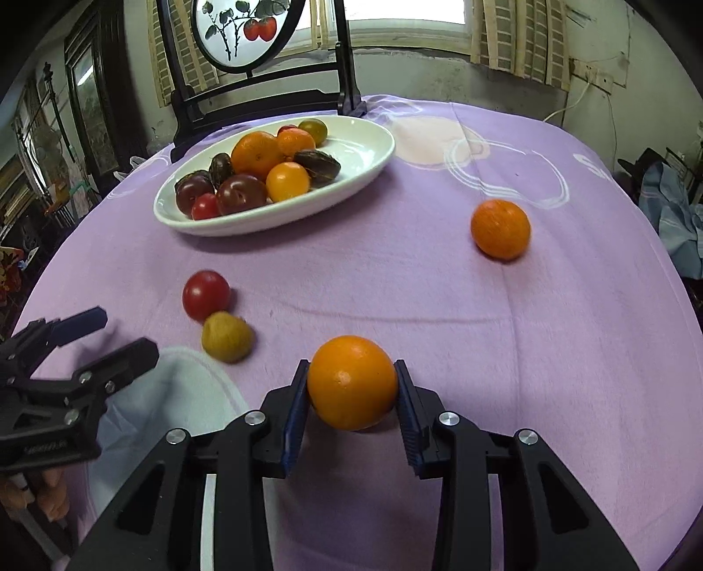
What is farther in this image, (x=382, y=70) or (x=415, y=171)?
(x=382, y=70)

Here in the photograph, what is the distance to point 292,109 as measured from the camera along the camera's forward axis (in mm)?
361

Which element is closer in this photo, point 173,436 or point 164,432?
point 173,436

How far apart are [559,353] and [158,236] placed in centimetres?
35.0

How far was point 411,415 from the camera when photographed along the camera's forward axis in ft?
0.267

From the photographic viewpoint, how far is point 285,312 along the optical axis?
155 millimetres

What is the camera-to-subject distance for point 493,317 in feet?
0.463

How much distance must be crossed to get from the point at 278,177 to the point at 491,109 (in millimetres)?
975

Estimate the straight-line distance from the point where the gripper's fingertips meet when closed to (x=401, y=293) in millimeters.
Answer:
56

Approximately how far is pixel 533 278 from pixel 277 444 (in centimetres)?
17.5

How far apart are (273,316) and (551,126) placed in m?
0.581

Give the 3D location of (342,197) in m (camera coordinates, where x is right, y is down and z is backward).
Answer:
(-0.008, -0.075, -0.190)

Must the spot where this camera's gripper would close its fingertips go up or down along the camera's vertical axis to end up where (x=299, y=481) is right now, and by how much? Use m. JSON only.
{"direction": "down", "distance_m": 0.045}

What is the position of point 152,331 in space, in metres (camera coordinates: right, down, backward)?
(-0.143, 0.023, -0.153)

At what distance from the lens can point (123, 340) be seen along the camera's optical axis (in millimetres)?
150

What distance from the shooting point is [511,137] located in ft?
0.933

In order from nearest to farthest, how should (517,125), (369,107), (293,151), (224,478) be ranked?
(224,478), (293,151), (517,125), (369,107)

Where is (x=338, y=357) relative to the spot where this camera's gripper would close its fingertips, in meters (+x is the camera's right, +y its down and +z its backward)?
(-0.007, -0.015, 0.031)

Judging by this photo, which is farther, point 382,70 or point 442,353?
point 382,70

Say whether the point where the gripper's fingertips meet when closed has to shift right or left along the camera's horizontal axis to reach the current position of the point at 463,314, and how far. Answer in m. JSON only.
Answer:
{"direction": "right", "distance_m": 0.061}

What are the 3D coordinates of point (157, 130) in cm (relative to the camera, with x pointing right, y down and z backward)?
(-111.3, -95.8, -100.3)

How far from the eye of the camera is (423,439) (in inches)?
2.77

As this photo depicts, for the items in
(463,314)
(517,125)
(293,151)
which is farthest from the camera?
(517,125)

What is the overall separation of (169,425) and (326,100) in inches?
17.77

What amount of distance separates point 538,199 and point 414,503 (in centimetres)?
26.0

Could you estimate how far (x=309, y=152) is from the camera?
0.672ft

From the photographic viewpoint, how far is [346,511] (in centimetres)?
9.0
